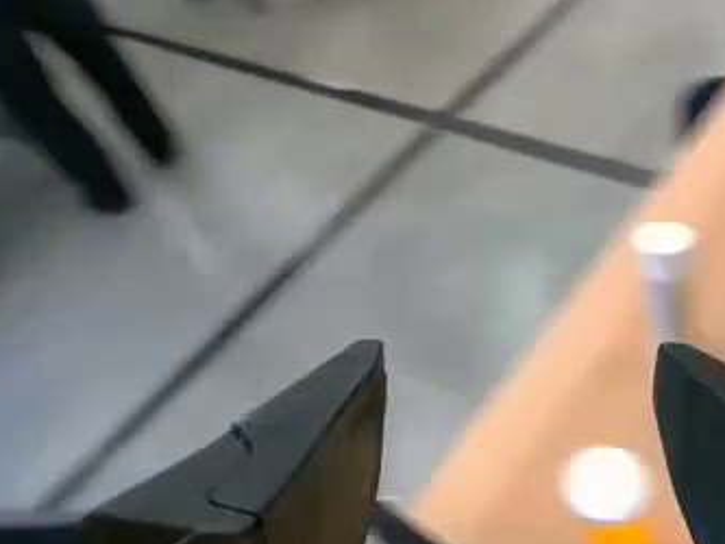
The surface at 342,488 and the surface at 390,529: which of them is farther from the lens?
[A] the surface at 390,529 [B] the surface at 342,488
=> [A]
Depth of the surface at 308,136 from the viewer?
[A] 34.9 feet [B] 16.9 feet [C] 71.9 feet [D] 8.2 feet
=> [D]
Estimate depth: the surface at 140,5.
[A] 13.0 feet [B] 21.4 feet
=> [A]
From where this photo was taken, how far away is the surface at 630,233?
[A] 1.9 feet [B] 2.9 feet [C] 1.2 feet [D] 4.5 feet
=> [C]
Verify: the surface at 425,118 has smaller depth from the camera than the surface at 610,175.
[A] Yes [B] No
=> [B]
